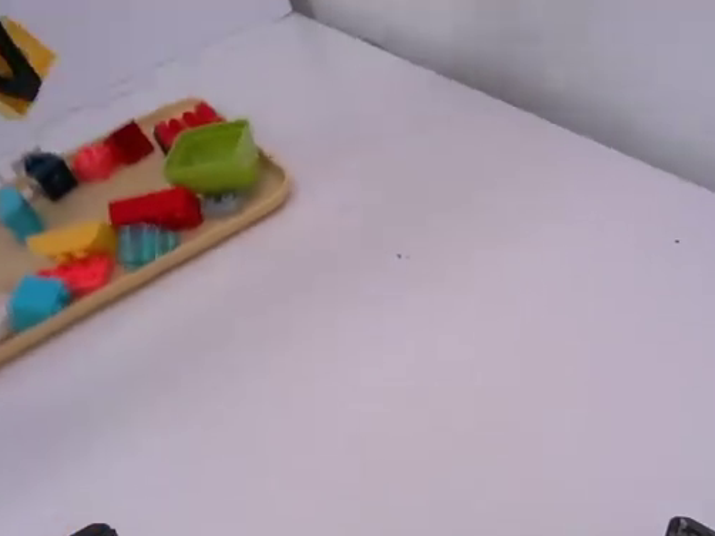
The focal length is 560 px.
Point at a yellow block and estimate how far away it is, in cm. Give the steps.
Location: (80, 240)
Endpoints: (29, 246), (115, 236)
Span in the image = √((115 − 29)² + (246 − 236)²) = 87 px
Actual span ≈ 7.0 cm
Depth = focal length × actual span / span in the image = 560 × 7.0 / 87 = 45.1 cm
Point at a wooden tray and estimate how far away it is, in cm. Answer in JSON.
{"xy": [2, 261], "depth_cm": 49.0}
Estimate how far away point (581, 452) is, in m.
0.27
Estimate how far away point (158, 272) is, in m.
0.42
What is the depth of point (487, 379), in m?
0.30
